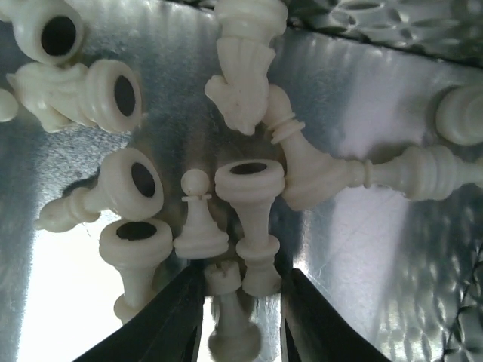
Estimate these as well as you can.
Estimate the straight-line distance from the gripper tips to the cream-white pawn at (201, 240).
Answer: roughly 1 inch
